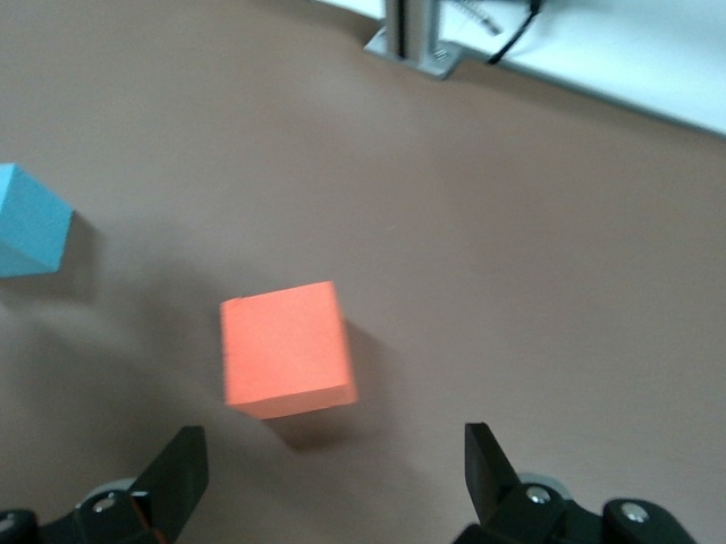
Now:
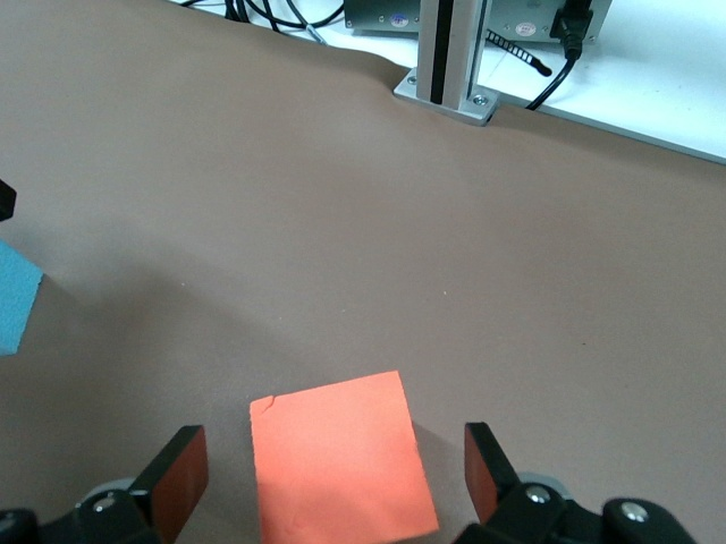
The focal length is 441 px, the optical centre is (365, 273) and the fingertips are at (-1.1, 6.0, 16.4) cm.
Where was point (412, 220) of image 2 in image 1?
[370, 166]
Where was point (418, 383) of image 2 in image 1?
[360, 299]
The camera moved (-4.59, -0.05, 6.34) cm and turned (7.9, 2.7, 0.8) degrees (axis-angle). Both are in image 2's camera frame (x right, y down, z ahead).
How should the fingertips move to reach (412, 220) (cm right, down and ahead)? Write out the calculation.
Same point in image 1: (370, 166)
Lens distortion: small
With the camera's turn undone = (370, 166) rotated by (-7.9, -2.7, -0.8) degrees = (348, 229)
Disparity in x = 348 − 412 = -64 px
Pixels from centre = 348 − 365 = -17 px
Depth = (focal length × move right − pixels from centre × move ahead) / disparity = (441 × (-4.59) − (-17) × 6.34) / (-64) = (-2024.19 − (-107.78)) / (-64) = -1916.41 / (-64) = 29.9 cm
Right of the camera = (x − centre x) × depth / focal length = (412 − 365) × 29.9 / 441 = 3.2 cm
Down from the camera = (y − centre y) × depth / focal length = (220 − 273) × 29.9 / 441 = -3.6 cm
Offset = (right, down, depth) − fingertips = (3.2, -3.6, 29.9) − (-1.1, 6.0, 16.4) = (4.3, -9.6, 13.5) cm
If I closed now, would that point be between the fingertips? no
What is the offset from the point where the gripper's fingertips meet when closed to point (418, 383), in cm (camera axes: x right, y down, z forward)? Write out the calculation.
Same point in image 1: (360, 299)
Lens distortion: small
With the camera's turn undone = (360, 299) rotated by (-7.9, -2.7, -0.8) degrees = (340, 361)
Disparity in x = 340 − 418 = -78 px
Pixels from centre = 340 − 365 = -25 px
Depth = (focal length × move right − pixels from centre × move ahead) / disparity = (441 × (-4.59) − (-25) × 6.34) / (-78) = (-2024.19 − (-158.5)) / (-78) = -1865.69 / (-78) = 23.9 cm
Right of the camera = (x − centre x) × depth / focal length = (418 − 365) × 23.9 / 441 = 2.9 cm
Down from the camera = (y − centre y) × depth / focal length = (383 − 273) × 23.9 / 441 = 6.0 cm
Offset = (right, down, depth) − fingertips = (2.9, 6.0, 23.9) − (-1.1, 6.0, 16.4) = (4.0, 0.0, 7.5) cm
If I closed now, would that point be between the fingertips? no
